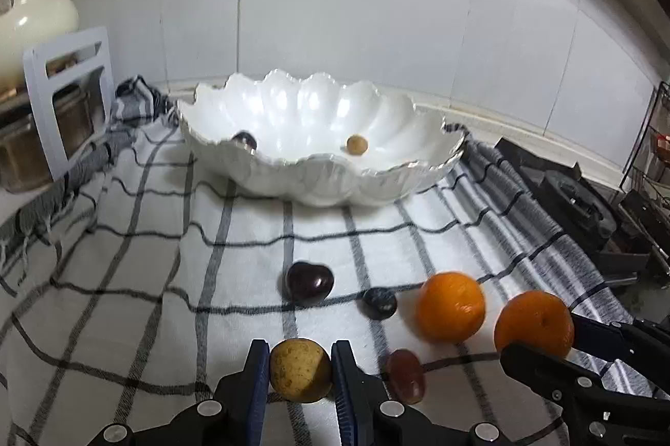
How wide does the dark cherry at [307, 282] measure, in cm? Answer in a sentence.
A gripper closing on the dark cherry at [307, 282] needs an opening of about 2.9 cm.
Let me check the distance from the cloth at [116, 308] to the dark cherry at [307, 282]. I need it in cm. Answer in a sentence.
The 3D distance between the cloth at [116, 308] and the dark cherry at [307, 282] comes to 12.6 cm.
